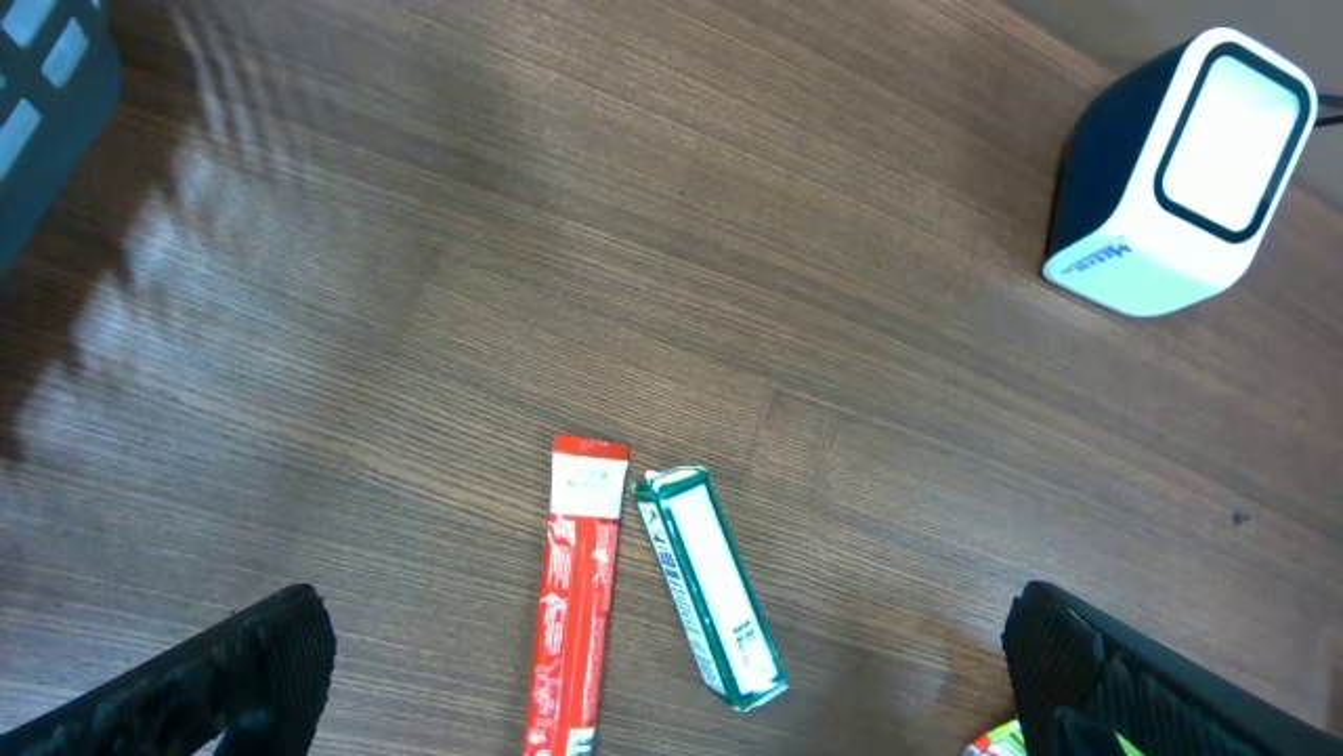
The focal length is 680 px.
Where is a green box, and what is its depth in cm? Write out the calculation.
Location: (729, 637)
Edge pixels: (665, 472), (755, 705)
Size in the image = sqrt((755 - 665)^2 + (705 - 472)^2) = 250 px
Actual size: about 9.8 cm
Depth = focal length * actual size / size in the image = 680 * 9.8 / 250 = 26.7 cm
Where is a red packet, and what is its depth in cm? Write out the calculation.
Location: (590, 463)
Edge pixels: (540, 595), (609, 602)
Size in the image = sqrt((609 - 540)^2 + (602 - 595)^2) = 69 px
Actual size: about 2.8 cm
Depth = focal length * actual size / size in the image = 680 * 2.8 / 69 = 27.6 cm
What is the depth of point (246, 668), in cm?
7.7
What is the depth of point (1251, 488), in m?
0.41
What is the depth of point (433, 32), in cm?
30.6
